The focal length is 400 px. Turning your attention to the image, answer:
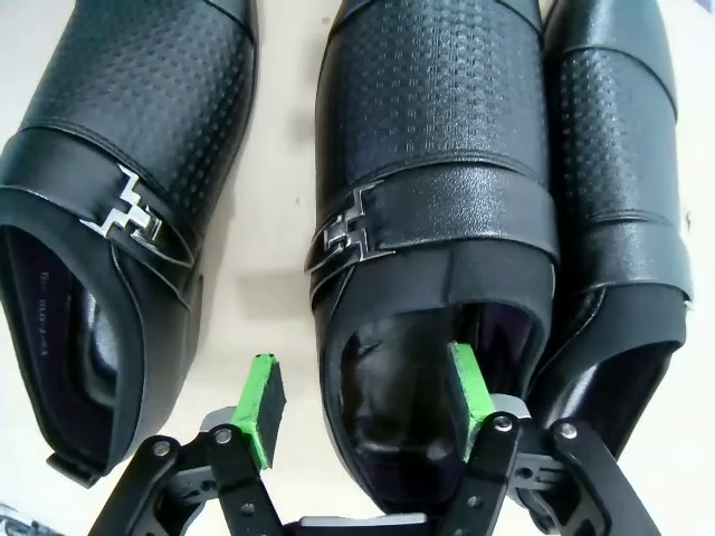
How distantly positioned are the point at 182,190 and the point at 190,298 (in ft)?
0.164

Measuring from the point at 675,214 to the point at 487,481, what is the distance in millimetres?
126

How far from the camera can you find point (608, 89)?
0.122 meters

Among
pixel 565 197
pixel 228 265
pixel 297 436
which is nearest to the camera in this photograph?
pixel 565 197

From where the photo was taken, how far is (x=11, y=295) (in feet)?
0.387

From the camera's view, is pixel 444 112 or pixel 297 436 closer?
pixel 444 112

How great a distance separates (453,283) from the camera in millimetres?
100

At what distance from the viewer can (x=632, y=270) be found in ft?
0.356

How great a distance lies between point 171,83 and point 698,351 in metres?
0.363

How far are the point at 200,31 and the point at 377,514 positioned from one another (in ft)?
1.044

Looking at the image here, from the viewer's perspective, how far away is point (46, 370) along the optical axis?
0.458 ft

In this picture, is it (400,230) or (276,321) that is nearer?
(400,230)

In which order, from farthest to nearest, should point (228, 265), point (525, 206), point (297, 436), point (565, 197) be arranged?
1. point (297, 436)
2. point (228, 265)
3. point (565, 197)
4. point (525, 206)

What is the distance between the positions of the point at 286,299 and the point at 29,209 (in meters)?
0.135

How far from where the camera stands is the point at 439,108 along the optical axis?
0.115 meters

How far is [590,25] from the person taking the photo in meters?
0.124

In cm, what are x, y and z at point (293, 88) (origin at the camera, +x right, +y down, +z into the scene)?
(-2.9, -8.7, 16.8)

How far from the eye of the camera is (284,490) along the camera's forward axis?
10.34 inches

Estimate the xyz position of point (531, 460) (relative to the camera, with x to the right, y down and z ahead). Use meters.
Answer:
(0.043, 0.044, 0.087)

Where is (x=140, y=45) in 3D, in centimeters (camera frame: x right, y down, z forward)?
(-7.9, -8.6, 11.4)

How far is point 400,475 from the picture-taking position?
0.147 m

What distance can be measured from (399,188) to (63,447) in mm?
168

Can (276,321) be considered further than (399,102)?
Yes
